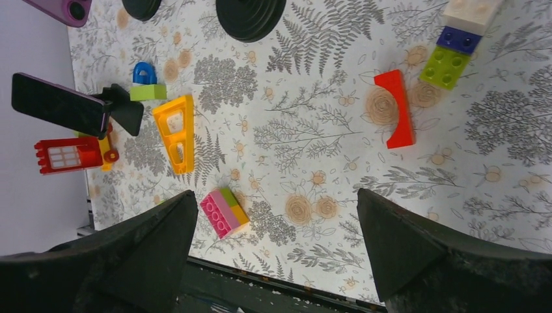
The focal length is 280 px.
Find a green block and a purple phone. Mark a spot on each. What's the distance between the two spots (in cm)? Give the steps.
Green block: at (447, 62), depth ≈ 26.1 cm
Purple phone: at (75, 16), depth ≈ 25.0 cm
Gap across the image ≈ 34.2 cm
Depth gap = 26.1 − 25.0 = 1.1 cm
Straight-line distance = √(gap across the image² + depth gap²) = √(34.2² + 1.1²) = 34.2 cm
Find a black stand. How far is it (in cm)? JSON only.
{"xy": [125, 110], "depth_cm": 56.8}
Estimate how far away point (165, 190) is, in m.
0.538
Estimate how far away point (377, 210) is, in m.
0.118
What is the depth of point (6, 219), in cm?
66.5
